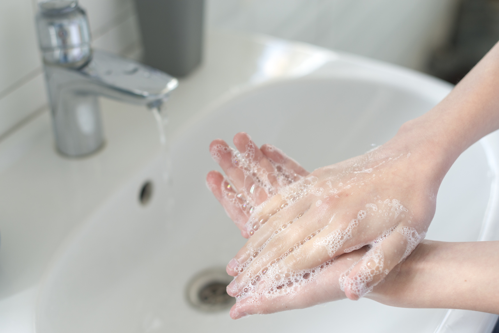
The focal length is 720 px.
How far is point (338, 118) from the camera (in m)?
0.815
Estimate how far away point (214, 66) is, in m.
0.867
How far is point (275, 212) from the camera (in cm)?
60.4
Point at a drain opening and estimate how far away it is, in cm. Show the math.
Location: (210, 290)
Endpoints: (187, 297), (231, 280)
Span in the image = √((231 - 187)² + (297 - 280)²) = 47 px
Actual span ≈ 4.8 cm
Distance from the camera = focal length × actual span / span in the image = 720 × 4.8 / 47 = 73.5 cm
